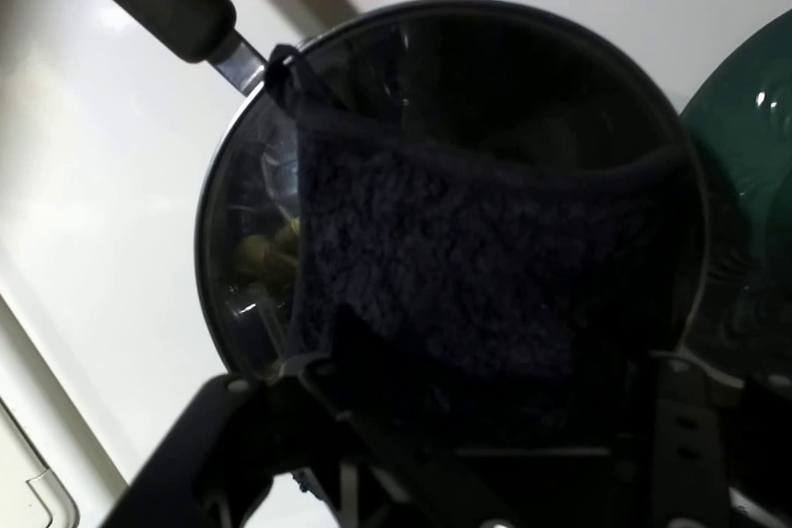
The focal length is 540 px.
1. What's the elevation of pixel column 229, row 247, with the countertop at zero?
It's 0.106 meters up.
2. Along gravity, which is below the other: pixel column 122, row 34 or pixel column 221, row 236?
Pixel column 122, row 34 is lower.
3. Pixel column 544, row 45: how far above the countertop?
Its height is 0.104 meters.
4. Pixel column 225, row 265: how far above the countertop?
Its height is 0.107 meters.
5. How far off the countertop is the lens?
It's 0.309 meters up.
